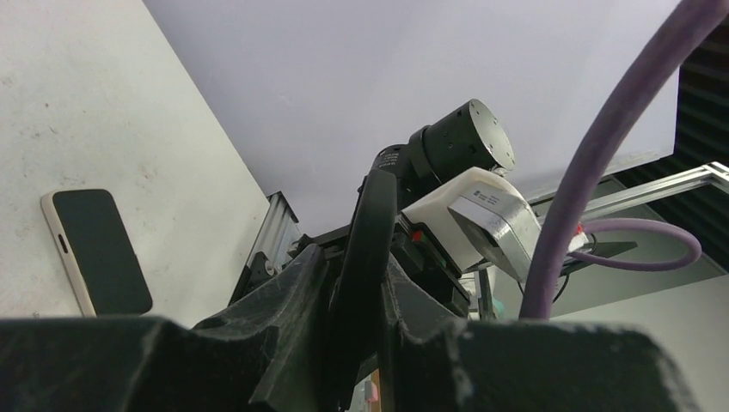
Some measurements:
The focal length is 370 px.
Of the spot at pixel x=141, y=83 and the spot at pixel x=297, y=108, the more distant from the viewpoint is the spot at pixel x=297, y=108.
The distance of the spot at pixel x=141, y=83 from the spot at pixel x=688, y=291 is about 3.169 m.
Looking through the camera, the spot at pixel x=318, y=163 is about 0.833 m away.
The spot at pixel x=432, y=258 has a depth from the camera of 0.209 m.
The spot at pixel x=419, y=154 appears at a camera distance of 0.266 m.
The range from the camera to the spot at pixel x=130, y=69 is 0.529 m.
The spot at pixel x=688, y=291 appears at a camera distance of 2.407 m.
